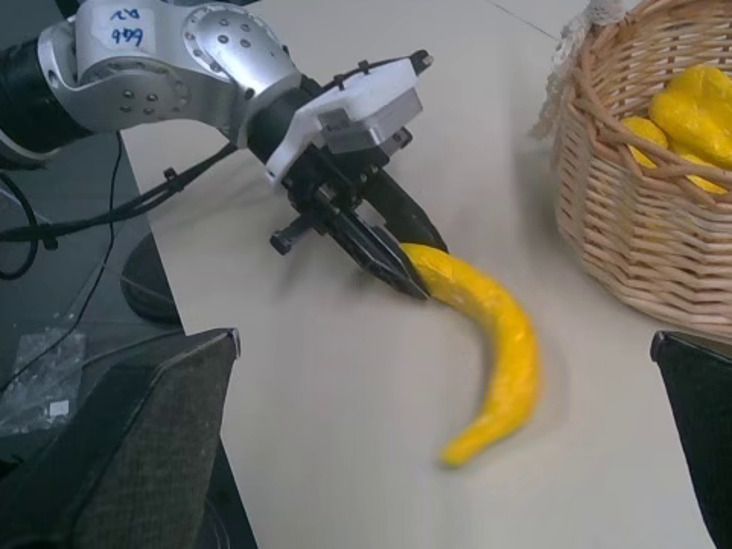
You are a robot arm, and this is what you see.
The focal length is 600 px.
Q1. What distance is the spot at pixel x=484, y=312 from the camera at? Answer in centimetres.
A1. ~31.6 cm.

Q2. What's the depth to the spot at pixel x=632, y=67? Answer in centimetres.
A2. ~35.9 cm.

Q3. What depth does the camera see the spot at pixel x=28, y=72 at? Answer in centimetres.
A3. ~33.0 cm.

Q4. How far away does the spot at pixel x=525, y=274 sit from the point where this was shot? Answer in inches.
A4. ~14.2 in.

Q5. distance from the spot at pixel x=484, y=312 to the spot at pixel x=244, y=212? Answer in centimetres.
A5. ~21.7 cm.

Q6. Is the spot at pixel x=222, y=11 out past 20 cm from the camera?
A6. Yep.

